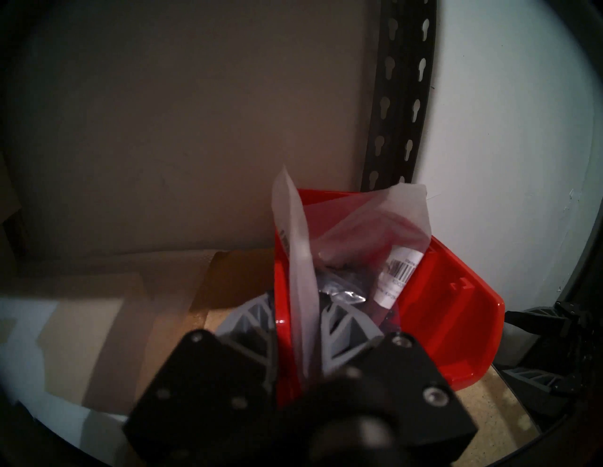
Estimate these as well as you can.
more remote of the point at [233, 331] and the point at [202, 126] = point at [202, 126]
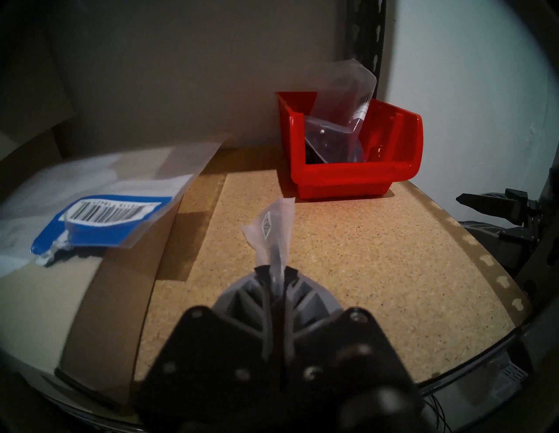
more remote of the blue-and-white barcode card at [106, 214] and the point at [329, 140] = point at [329, 140]
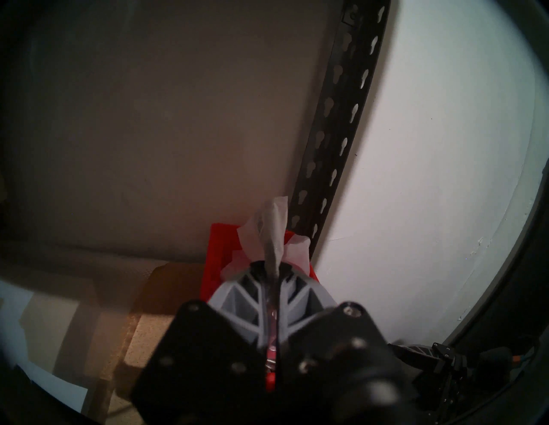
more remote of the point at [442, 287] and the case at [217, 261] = point at [442, 287]
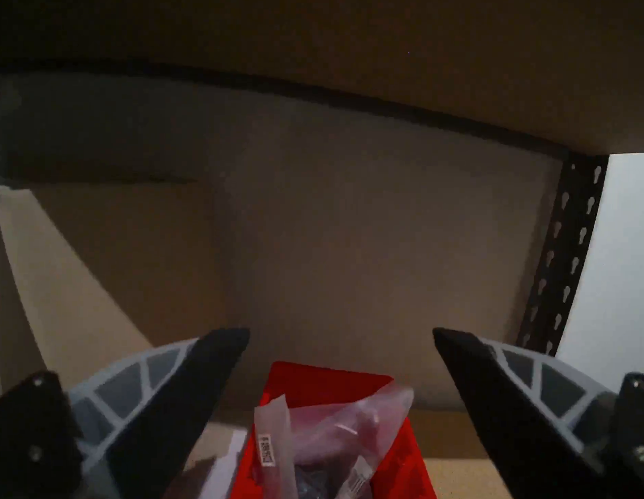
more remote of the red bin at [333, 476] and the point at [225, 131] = point at [225, 131]
